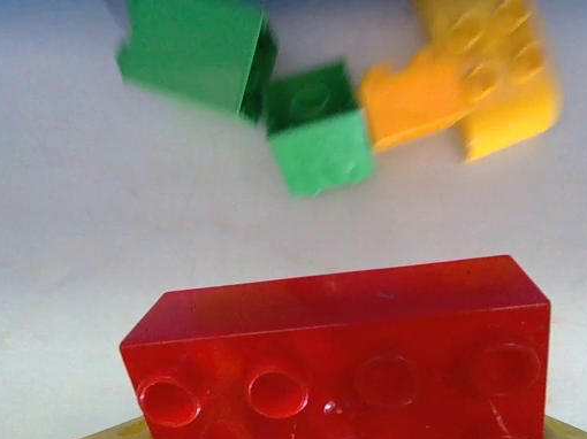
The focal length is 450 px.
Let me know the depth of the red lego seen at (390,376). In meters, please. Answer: 0.070 m.
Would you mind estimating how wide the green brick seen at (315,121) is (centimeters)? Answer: 3.0 cm.
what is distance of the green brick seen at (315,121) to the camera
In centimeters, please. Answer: 14.4 cm.
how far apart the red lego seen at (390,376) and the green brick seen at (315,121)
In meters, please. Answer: 0.100 m.
